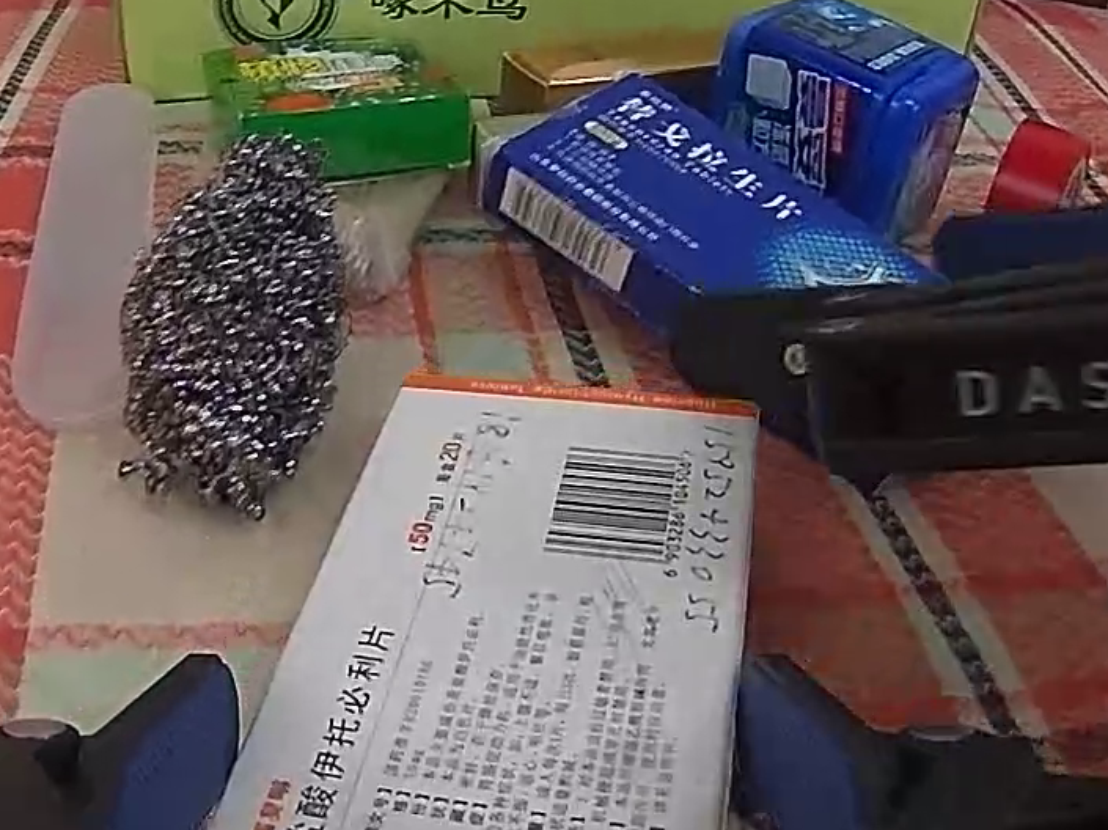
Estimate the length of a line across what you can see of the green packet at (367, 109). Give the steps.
Real size ~ 6.2 cm
Opposite edges: (215, 114), (468, 107)
Size in the image = sqrt((468 - 215)**2 + (114 - 107)**2) = 253 px
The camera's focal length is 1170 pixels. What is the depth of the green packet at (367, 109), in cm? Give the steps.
Depth = focal length * real size / size in the image = 1170 * 6.2 / 253 = 28.7 cm
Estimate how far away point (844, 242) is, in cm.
23.7
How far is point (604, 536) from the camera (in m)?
0.152
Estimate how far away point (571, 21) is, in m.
0.336
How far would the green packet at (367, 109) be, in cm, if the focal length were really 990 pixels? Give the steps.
Depth = focal length * real size / size in the image = 990 * 6.2 / 253 = 24.3 cm
